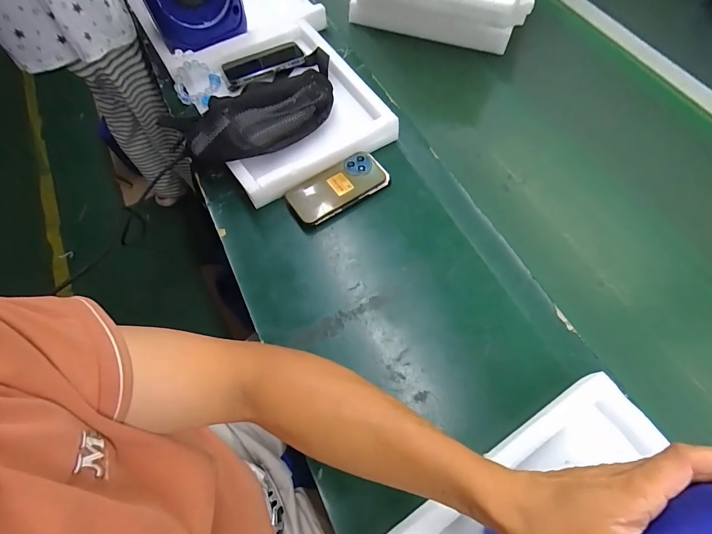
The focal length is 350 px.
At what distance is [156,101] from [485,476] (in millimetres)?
1094

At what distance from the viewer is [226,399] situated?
0.290m

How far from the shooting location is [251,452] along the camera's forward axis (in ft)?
1.656

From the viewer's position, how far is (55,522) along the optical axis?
0.597 ft

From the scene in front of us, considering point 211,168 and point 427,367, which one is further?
point 211,168

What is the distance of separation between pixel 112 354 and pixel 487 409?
0.410 metres

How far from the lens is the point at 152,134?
1045 millimetres

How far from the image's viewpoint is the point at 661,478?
0.212 m

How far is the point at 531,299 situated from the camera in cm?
51.0

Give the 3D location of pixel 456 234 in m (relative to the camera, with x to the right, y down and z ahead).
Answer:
(0.155, -0.050, 0.541)

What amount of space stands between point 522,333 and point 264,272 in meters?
0.381

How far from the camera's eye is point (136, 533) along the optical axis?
0.220m

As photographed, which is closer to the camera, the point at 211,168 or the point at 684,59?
the point at 211,168

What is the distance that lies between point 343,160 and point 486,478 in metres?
0.489

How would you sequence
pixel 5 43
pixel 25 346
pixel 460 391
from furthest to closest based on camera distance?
pixel 5 43 > pixel 460 391 > pixel 25 346

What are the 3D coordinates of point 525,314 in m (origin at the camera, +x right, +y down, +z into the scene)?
(0.243, 0.067, 0.502)

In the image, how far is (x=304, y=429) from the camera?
11.36 inches

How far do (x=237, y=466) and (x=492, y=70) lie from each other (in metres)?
0.838

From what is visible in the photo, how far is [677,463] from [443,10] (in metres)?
0.794

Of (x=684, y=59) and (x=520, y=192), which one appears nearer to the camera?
(x=520, y=192)

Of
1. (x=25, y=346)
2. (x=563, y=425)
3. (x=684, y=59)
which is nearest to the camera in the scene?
(x=25, y=346)

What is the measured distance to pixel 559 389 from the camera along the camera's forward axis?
0.449 meters

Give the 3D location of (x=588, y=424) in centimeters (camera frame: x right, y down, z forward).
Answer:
(26.6, 18.0, 40.1)
